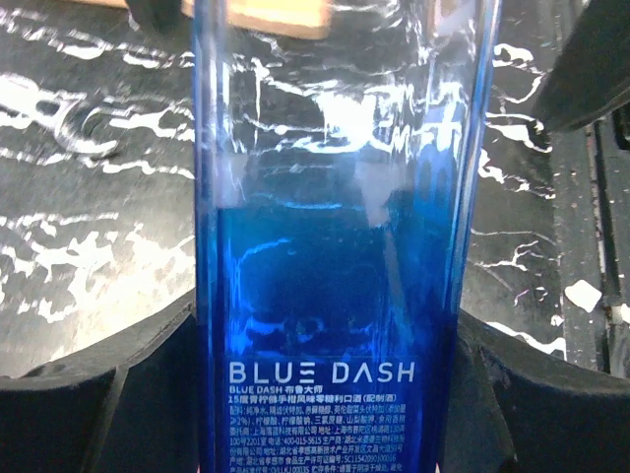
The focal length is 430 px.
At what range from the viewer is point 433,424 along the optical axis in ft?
0.32

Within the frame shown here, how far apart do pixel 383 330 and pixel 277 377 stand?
2.5 centimetres

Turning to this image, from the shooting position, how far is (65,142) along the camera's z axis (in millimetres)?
274

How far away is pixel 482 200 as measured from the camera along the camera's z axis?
0.27 metres

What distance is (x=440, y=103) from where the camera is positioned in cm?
8.5

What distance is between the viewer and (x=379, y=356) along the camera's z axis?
9.2 centimetres

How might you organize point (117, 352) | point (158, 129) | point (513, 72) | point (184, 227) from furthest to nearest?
point (513, 72), point (158, 129), point (184, 227), point (117, 352)

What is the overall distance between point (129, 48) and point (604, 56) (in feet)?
1.03

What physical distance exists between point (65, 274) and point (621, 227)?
0.34 m

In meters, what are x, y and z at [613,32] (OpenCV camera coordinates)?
(0.060, -0.041, 0.083)

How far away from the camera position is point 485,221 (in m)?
0.27

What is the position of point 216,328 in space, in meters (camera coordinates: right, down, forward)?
(-0.021, 0.020, 0.091)

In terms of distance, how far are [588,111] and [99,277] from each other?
9.32 inches

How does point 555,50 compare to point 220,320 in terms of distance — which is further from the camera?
point 555,50

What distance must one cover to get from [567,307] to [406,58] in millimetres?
228

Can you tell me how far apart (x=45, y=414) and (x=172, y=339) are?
0.04m

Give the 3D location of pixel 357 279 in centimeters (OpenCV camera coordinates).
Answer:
(0.9, 0.9, 8.9)

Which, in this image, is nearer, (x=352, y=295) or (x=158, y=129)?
(x=352, y=295)

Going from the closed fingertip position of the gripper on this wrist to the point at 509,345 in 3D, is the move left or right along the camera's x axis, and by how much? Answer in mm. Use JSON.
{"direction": "right", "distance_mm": 40}

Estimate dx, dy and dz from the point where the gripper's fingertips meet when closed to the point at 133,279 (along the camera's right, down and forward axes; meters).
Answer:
(-0.102, 0.005, 0.088)

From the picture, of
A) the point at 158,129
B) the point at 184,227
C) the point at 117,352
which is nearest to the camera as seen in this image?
the point at 117,352

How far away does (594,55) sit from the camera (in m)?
0.09

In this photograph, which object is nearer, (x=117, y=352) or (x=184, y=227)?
(x=117, y=352)

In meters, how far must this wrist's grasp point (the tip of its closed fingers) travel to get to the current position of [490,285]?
0.14

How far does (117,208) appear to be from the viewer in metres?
0.26

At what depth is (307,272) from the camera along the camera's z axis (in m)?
0.09

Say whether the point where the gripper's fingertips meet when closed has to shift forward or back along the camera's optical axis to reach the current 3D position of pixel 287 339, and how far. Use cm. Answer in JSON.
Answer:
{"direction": "back", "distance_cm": 5.9}
